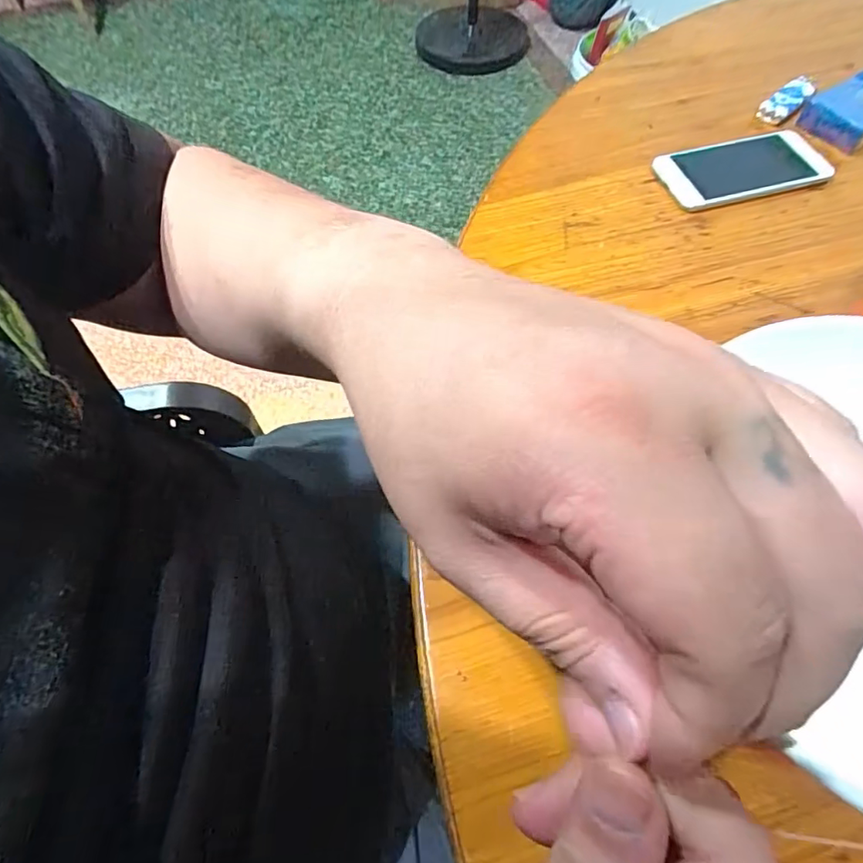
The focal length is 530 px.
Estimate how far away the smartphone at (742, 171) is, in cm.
43.4
